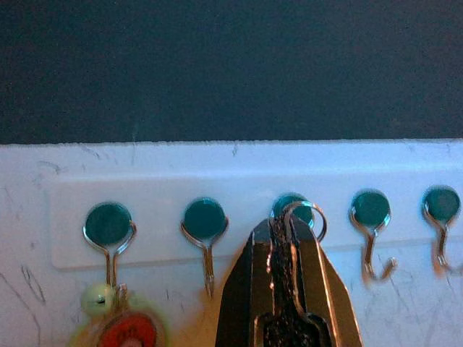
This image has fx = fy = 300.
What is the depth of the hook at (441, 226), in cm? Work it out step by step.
Physical span ≈ 4.6 cm
Opposite edges: (440, 185), (444, 268)
Span in pixels = √((444 - 440)² + (268 - 185)²) = 83 px
Distance from the camera = focal length × physical span / span in pixels = 300 × 4.6 / 83 = 16.6 cm
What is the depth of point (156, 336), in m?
0.137
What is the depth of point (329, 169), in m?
0.155
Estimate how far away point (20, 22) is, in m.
0.133
